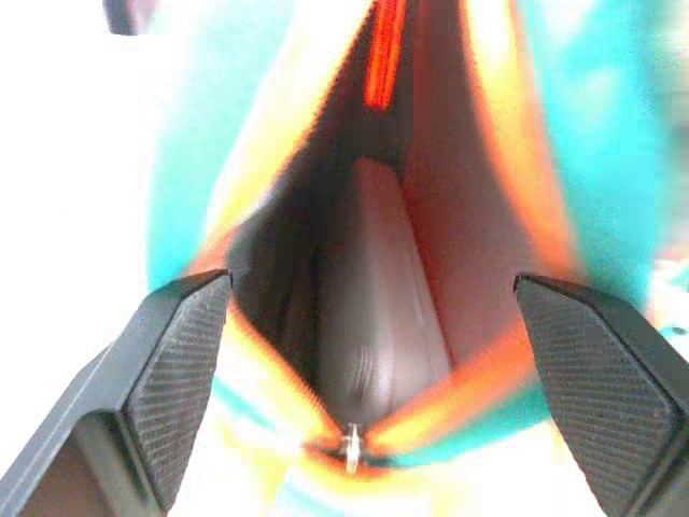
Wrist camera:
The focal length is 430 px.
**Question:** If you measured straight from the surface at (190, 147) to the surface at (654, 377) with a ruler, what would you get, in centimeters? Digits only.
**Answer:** 9.1

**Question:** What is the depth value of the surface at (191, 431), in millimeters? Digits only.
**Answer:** 81

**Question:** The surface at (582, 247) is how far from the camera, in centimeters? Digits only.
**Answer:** 8.6

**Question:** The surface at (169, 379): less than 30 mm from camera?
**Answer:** No

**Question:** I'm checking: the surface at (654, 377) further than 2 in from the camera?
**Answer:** Yes

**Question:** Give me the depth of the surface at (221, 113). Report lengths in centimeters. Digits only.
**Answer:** 8.7

